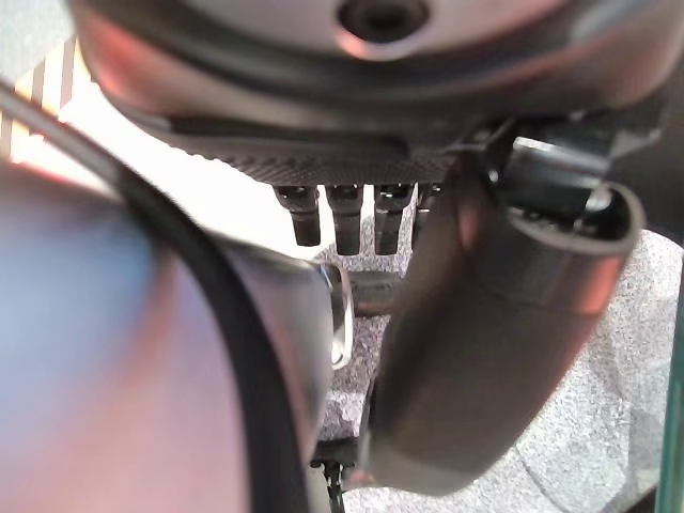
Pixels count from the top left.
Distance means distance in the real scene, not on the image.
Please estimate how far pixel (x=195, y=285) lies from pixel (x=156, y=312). roughly 1.1 cm
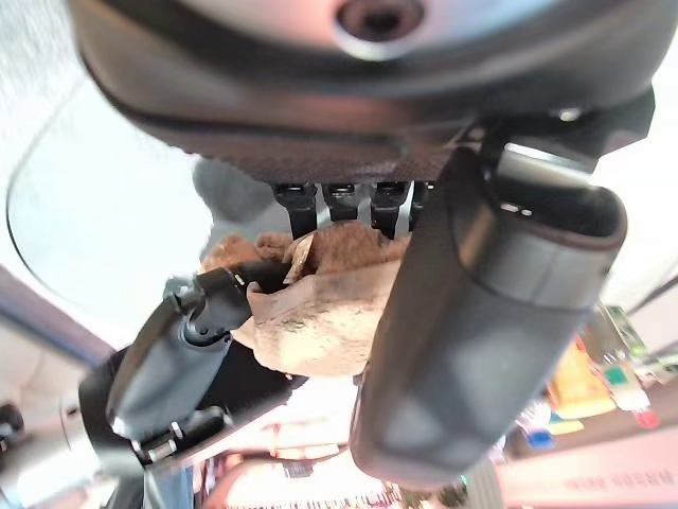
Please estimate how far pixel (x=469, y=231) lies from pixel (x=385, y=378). roughly 4.4 cm
